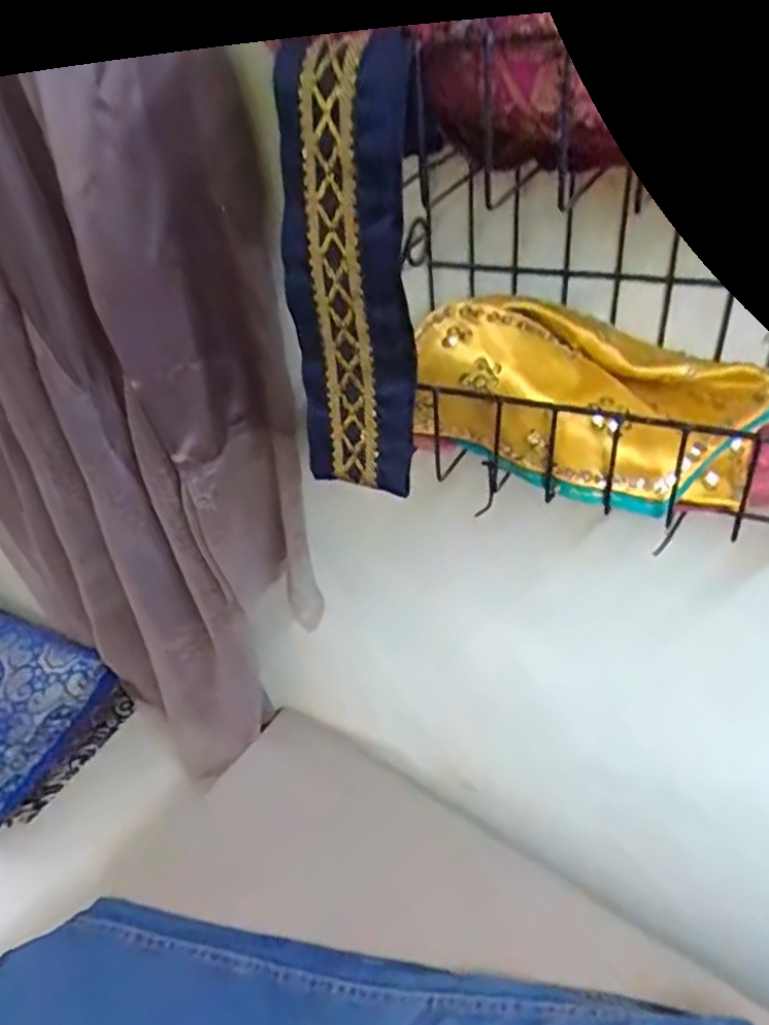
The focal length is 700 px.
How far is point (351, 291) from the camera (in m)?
0.260
